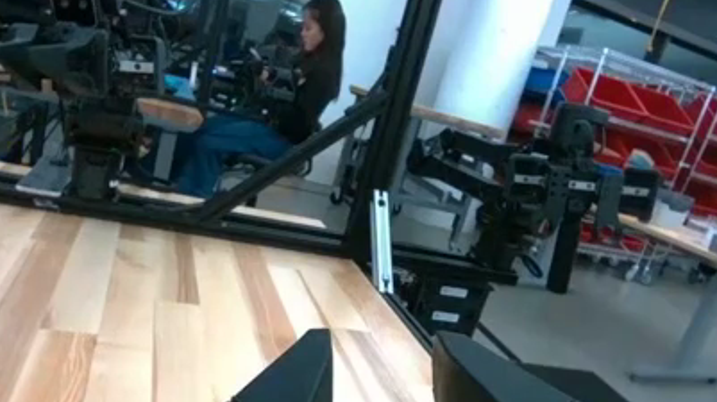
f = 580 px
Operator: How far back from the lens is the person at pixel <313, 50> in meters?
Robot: Looks like 2.60 metres.
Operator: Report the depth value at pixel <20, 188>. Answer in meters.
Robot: Roughly 0.67 metres.
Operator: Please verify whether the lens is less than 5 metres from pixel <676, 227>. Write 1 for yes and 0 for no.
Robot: 1
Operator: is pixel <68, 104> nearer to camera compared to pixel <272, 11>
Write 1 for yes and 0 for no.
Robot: 1
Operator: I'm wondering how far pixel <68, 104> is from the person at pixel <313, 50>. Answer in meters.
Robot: I'd say 2.02 metres.
